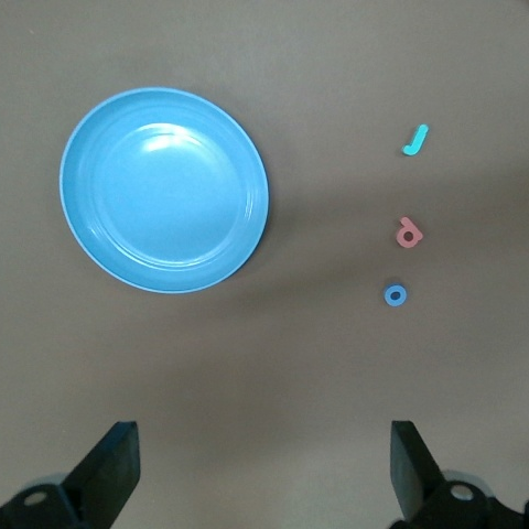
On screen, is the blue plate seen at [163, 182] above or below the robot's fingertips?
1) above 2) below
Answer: 1
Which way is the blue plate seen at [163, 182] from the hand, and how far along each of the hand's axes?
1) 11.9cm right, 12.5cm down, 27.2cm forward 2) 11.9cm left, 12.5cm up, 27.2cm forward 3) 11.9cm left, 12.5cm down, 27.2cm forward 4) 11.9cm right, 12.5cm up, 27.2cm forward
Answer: 2
